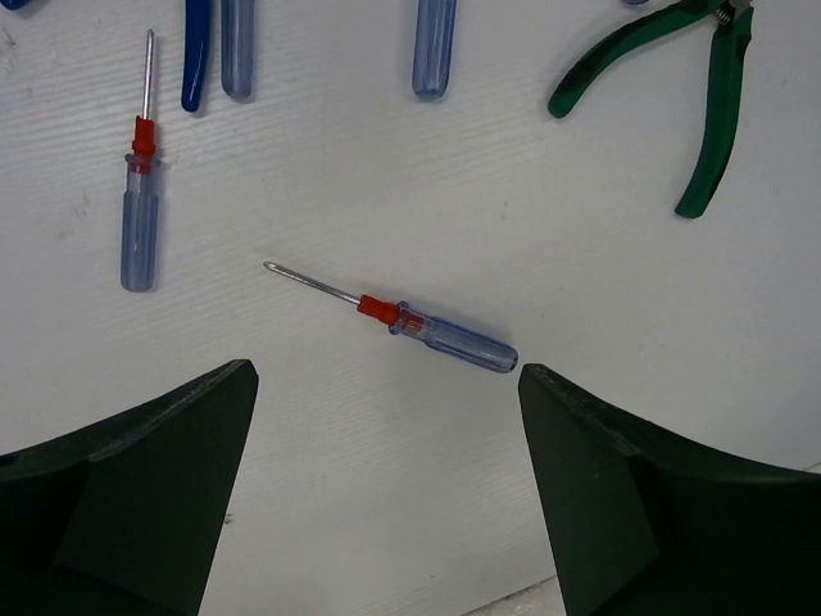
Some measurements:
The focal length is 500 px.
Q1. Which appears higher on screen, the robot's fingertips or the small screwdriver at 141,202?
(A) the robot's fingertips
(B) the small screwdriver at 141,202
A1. B

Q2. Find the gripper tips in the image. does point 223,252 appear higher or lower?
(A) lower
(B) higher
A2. B

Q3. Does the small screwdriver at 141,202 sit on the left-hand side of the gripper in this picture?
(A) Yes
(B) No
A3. A

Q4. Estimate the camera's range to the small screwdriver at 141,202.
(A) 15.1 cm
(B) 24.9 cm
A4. B

